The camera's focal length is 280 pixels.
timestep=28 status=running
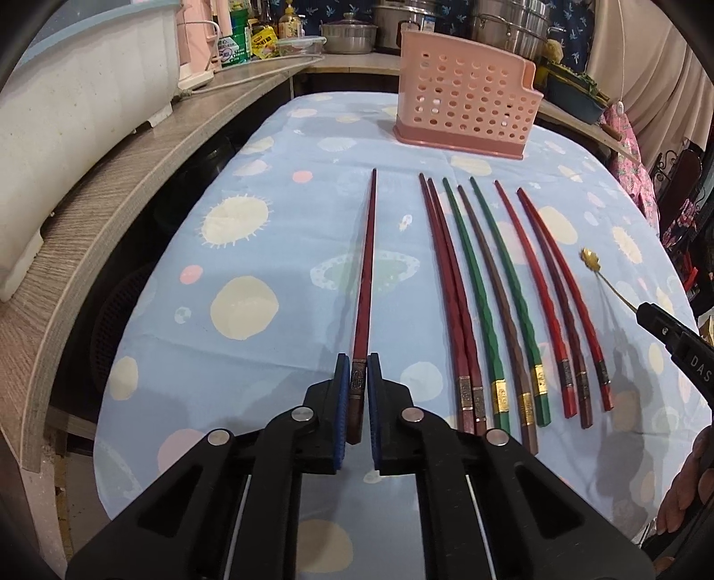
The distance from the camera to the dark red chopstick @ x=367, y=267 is 18.7 centimeters.
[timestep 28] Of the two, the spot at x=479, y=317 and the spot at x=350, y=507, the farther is the spot at x=479, y=317.
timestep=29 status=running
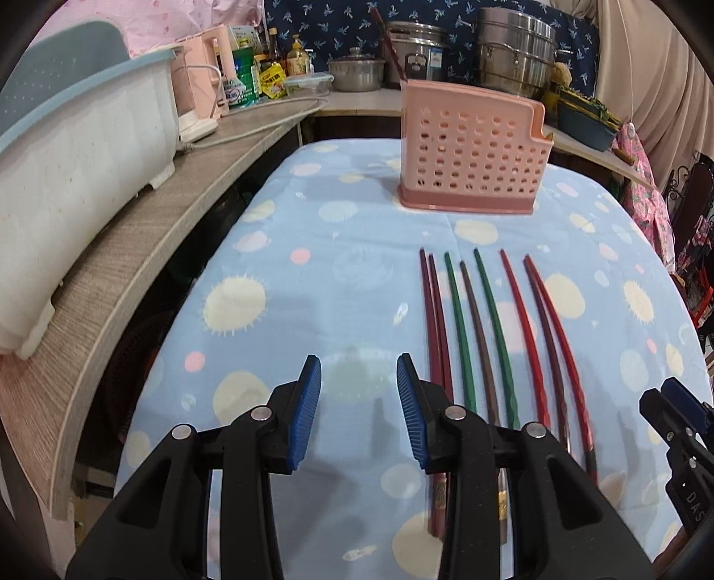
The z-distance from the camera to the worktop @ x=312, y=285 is 23.8 centimeters.
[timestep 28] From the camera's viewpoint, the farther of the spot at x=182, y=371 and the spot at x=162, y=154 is the spot at x=162, y=154.
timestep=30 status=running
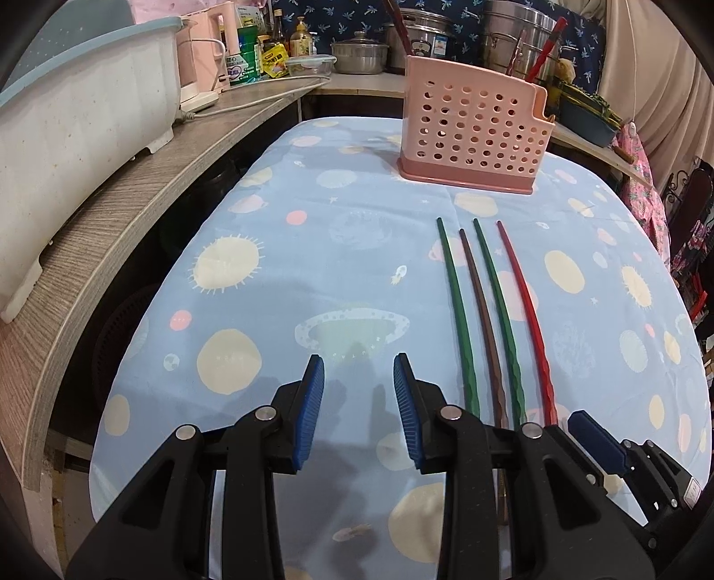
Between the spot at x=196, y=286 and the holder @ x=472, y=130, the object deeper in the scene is the holder @ x=472, y=130.
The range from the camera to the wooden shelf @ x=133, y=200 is 17.8 centimeters.
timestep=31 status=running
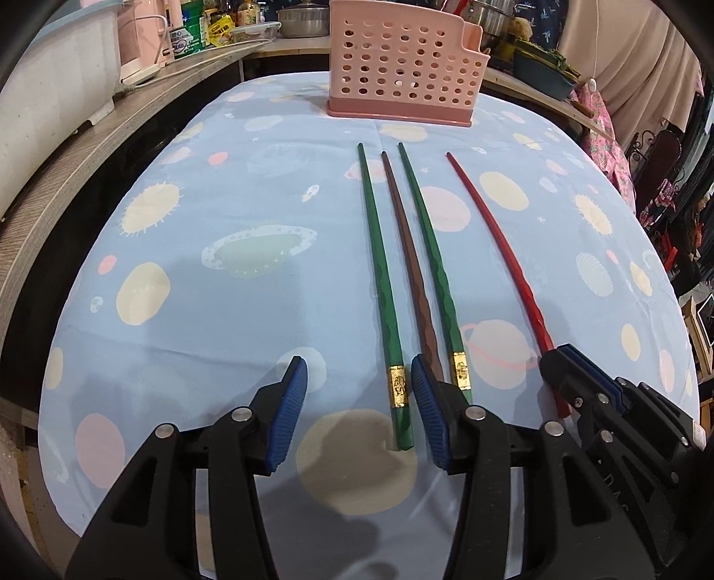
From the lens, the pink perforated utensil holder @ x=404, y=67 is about 22.0 centimeters away.
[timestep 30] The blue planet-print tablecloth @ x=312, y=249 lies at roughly 22.5 centimeters from the camera.
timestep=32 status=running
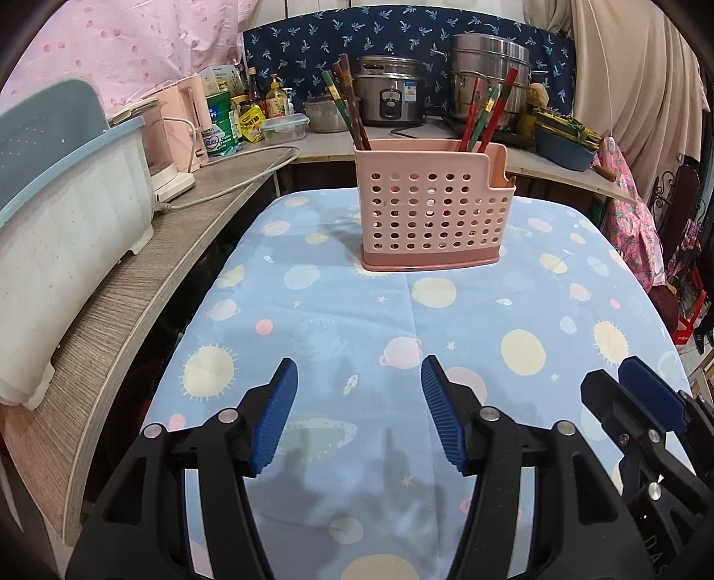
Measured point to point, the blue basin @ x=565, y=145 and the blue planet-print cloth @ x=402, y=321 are 77.6 centimeters apart.
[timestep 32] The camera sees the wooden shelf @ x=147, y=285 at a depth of 24.3 centimeters.
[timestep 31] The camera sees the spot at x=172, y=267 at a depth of 15.0 centimeters.
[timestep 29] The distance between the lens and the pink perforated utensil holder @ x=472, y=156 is 25.4 centimeters.
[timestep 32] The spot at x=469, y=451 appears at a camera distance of 6.2 centimeters.
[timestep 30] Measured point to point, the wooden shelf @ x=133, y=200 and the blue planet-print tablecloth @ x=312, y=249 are 17.9 centimeters apart.
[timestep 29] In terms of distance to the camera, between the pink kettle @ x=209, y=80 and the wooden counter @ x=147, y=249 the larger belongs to the pink kettle.
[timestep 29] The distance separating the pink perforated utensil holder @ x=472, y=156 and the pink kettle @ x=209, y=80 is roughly 59.5 centimeters.
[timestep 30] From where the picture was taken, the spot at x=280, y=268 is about 21.2 centimeters away.
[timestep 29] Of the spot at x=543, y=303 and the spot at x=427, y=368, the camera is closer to the spot at x=427, y=368.
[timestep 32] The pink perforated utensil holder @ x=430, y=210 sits 27.8 centimeters from the camera.
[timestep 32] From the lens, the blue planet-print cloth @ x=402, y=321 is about 27.5 centimeters away.
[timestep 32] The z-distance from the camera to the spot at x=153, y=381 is 43.2 centimeters.
